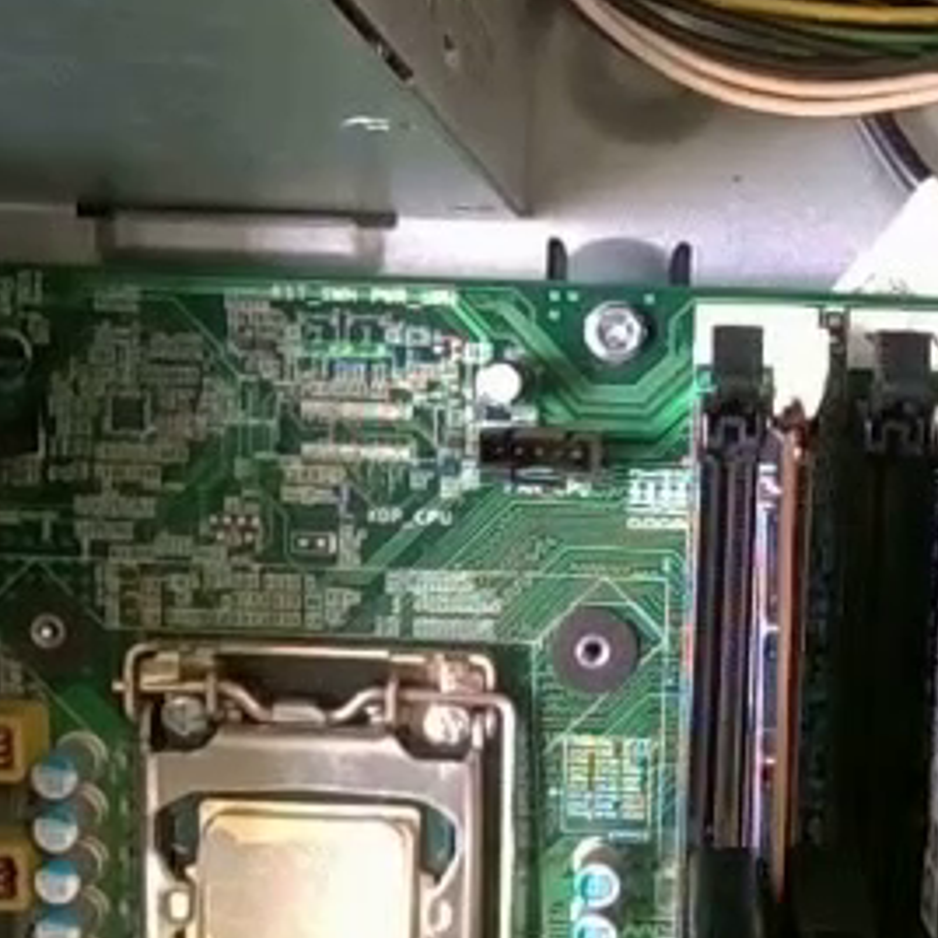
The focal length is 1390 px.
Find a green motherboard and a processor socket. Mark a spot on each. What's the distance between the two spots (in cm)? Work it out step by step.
Green motherboard: pixel (92, 684), depth ≈ 19.0 cm
Processor socket: pixel (327, 782), depth ≈ 18.8 cm
Gap across the image ≈ 3.6 cm
Depth gap = 19.0 − 18.8 = 0.2 cm
Straight-line distance = √(gap across the image² + depth gap²) = √(3.6² + 0.2²) = 3.6 cm
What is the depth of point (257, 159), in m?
0.142
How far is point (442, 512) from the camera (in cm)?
18.8
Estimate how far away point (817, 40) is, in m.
0.177
